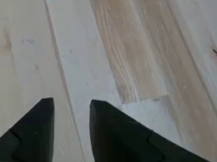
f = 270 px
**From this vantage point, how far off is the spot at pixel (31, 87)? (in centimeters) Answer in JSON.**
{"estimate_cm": 24}

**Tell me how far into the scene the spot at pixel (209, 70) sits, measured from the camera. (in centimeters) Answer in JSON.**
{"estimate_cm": 28}

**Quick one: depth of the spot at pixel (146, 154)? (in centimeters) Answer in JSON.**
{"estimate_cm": 7}

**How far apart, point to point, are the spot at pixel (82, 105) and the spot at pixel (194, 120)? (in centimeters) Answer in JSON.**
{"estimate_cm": 10}

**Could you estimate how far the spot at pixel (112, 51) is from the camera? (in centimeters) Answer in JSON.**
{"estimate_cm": 27}

